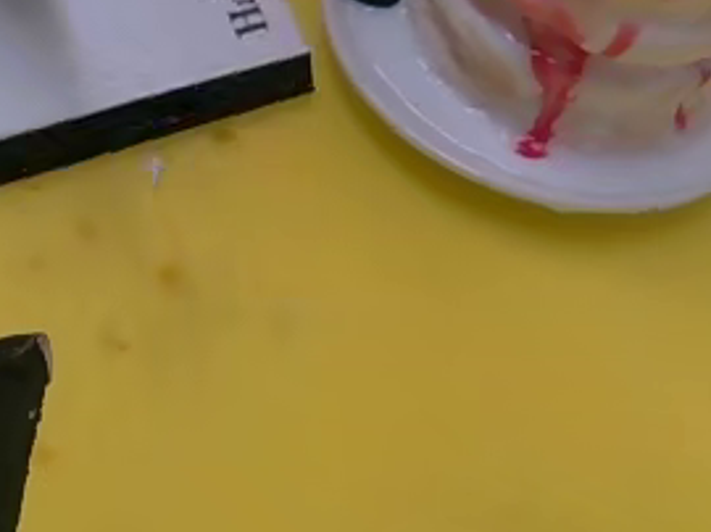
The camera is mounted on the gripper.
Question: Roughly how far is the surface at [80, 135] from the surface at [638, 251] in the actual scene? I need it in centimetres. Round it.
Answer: 14 cm

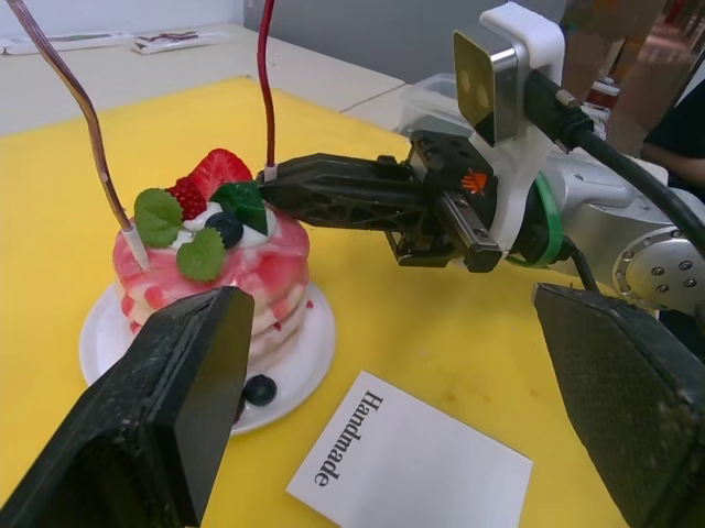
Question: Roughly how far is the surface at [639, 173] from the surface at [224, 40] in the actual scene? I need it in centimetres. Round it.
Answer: 78 cm

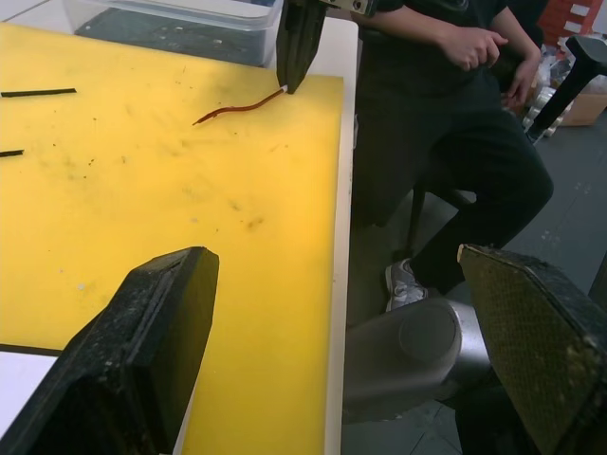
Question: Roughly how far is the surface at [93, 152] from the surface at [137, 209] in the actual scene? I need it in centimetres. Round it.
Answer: 7 cm

